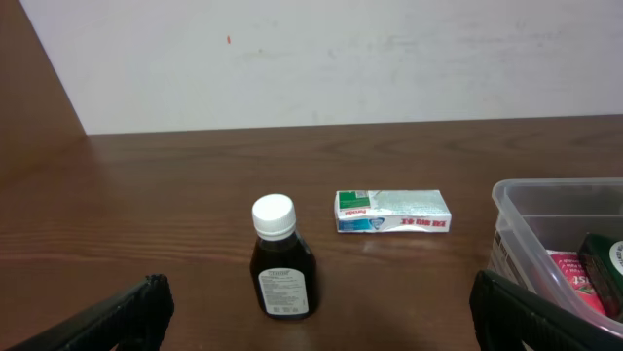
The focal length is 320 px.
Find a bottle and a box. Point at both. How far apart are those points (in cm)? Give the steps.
Bottle: at (282, 267), depth ~ 23.3 cm
Box: at (552, 209), depth ~ 25.6 cm
Difference in the image plane ~ 22.2 cm
Depth difference = 25.6 - 23.3 = 2.3 cm
Distance = sqrt(difference in the image plane**2 + depth difference**2) = sqrt(22.2**2 + 2.3**2) = 22.3 cm
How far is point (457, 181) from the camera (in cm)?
41.9
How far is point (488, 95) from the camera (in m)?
0.549
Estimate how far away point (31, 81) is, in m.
0.550
